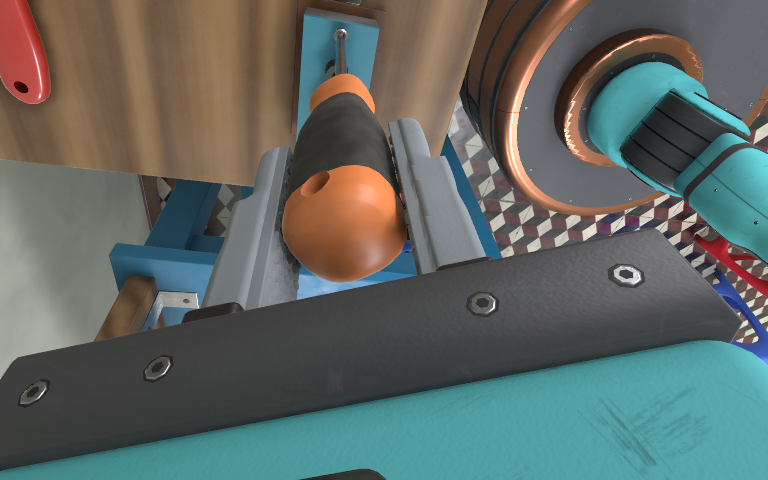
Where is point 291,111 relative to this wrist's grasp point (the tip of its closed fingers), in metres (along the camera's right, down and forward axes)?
(-0.058, -0.071, 0.175)

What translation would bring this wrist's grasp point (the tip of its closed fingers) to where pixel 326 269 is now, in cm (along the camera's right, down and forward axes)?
(-0.1, 3.7, -3.9)

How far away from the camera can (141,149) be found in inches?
13.34

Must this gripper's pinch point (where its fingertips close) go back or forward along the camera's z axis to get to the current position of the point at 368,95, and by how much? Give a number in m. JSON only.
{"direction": "forward", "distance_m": 0.023}

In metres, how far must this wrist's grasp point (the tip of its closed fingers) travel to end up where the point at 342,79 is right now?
0.040

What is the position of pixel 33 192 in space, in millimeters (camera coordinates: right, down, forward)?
(-649, -88, 770)

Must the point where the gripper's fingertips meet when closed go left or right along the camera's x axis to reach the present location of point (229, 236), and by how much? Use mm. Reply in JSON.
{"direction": "left", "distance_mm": 27}

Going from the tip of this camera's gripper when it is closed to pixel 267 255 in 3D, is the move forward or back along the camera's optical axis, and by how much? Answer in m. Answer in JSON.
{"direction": "back", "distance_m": 0.049}

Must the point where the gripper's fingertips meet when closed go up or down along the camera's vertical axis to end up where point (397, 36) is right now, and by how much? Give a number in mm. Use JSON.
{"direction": "up", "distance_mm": 118}

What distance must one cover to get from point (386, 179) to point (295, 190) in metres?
0.025

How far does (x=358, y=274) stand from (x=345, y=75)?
3.77 inches

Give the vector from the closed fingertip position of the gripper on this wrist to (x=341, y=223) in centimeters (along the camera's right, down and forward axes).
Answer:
(0.4, 2.5, -4.8)

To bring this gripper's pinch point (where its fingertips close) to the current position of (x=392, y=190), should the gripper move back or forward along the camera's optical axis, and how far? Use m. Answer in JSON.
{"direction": "back", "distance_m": 0.037}

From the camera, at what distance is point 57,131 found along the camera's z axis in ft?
1.061

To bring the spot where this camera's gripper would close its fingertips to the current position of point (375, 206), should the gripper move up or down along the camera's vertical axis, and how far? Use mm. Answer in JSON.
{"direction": "down", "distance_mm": 21}

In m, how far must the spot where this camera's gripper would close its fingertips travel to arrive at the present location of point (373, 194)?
0.052

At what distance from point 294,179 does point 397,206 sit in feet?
0.103

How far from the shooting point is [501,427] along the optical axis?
0.047 meters

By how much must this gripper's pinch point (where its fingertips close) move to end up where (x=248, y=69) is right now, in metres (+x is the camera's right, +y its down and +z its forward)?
(-0.086, -0.096, 0.157)

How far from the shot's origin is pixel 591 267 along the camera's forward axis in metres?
0.062
